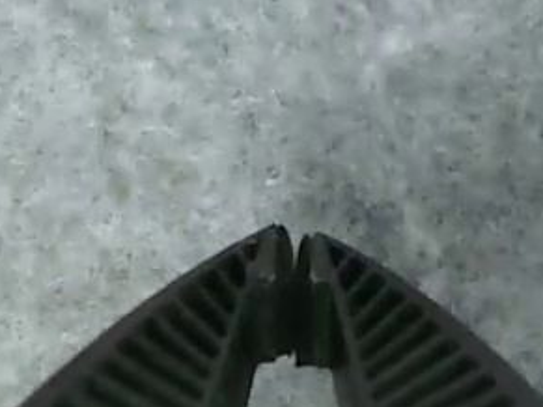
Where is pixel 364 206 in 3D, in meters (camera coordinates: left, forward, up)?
(-0.016, 0.142, -0.001)

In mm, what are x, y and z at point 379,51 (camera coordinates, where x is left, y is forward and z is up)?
(-18, 141, 26)

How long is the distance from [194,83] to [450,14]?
4.5 cm

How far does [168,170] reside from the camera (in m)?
0.147

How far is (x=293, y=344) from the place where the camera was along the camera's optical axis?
0.404ft

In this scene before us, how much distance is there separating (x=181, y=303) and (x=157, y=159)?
40 millimetres

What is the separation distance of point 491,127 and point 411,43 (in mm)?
20

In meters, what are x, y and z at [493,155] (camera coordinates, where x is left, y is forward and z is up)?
(-0.037, 0.139, 0.008)

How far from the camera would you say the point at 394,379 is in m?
0.100

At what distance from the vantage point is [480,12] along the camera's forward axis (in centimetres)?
13.9

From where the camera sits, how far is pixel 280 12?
0.472 feet

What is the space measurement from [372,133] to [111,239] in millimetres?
48

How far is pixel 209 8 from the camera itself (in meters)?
0.146

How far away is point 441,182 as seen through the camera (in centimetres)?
14.0

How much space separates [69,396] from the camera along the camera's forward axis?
0.097 m

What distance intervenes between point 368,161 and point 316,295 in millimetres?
33

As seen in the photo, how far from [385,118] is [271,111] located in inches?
0.77

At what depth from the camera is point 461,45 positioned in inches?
5.49
